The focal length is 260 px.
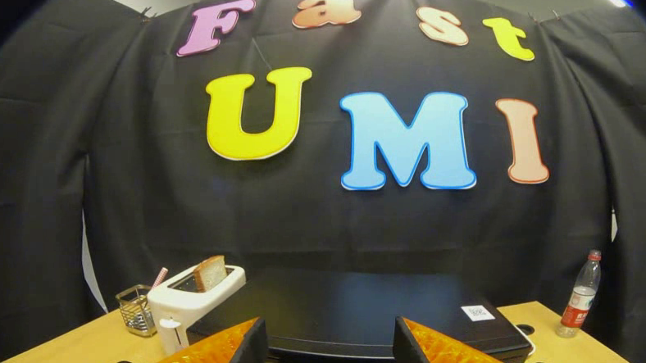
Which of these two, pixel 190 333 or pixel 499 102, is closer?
pixel 190 333

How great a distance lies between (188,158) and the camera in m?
0.689

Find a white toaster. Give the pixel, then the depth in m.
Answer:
[192, 295], 0.322 m

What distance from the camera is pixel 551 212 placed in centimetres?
55.6

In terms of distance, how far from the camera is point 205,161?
685 millimetres

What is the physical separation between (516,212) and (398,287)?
0.510 meters

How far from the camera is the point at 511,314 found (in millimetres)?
424

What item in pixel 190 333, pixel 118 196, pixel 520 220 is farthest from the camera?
pixel 118 196

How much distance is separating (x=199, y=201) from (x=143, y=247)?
0.949 feet

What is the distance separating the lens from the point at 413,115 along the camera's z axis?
646 mm

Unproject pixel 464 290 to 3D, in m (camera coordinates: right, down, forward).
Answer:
(0.185, 0.159, 0.281)

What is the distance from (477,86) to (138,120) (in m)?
1.079

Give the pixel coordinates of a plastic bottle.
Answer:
(580, 295)

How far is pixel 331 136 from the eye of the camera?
662 millimetres

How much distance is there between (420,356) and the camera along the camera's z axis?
0.082 m

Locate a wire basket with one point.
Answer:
[136, 309]

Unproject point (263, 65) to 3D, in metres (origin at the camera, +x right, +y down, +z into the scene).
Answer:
(-0.181, -0.406, 0.712)

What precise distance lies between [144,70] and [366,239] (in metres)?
1.036

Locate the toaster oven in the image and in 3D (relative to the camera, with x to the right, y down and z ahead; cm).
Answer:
[364, 307], at (4.5, 15.8, 25.7)

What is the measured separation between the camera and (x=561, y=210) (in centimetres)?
53.5
